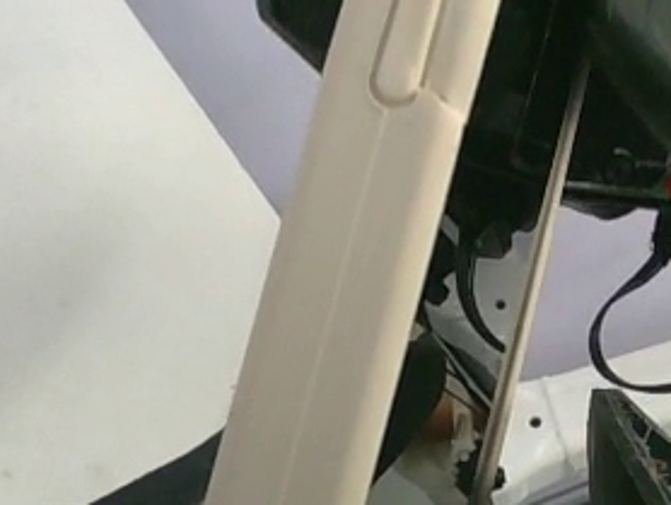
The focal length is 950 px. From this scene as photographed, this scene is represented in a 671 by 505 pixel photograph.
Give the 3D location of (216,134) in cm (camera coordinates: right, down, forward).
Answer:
(-9.0, -9.1, 76.8)

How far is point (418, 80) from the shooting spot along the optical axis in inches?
3.09

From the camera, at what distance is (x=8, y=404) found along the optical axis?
1.577 ft

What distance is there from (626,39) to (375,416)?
0.060m

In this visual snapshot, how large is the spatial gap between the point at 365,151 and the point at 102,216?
1.794ft

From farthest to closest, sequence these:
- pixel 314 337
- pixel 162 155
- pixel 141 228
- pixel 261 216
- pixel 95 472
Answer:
pixel 261 216 → pixel 162 155 → pixel 141 228 → pixel 95 472 → pixel 314 337

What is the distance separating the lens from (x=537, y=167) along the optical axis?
0.179m

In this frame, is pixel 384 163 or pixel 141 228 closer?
pixel 384 163

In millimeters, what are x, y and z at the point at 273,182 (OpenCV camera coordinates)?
(-50, -60, 842)

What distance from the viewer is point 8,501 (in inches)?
17.88

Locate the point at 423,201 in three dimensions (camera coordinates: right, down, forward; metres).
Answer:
(0.007, -0.004, 0.076)

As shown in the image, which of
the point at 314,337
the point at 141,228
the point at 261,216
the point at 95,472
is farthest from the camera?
the point at 261,216

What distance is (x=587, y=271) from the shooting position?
2.694ft

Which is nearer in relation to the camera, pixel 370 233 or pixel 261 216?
pixel 370 233

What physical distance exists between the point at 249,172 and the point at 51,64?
9.36 inches

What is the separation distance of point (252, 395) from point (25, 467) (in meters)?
0.429

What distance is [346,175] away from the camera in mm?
77

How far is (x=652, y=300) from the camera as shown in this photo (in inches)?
32.19

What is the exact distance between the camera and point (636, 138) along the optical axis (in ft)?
0.571

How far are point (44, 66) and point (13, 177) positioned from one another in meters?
0.102

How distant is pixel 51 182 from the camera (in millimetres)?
583

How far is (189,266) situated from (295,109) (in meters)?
0.212

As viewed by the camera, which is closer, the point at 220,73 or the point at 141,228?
the point at 141,228
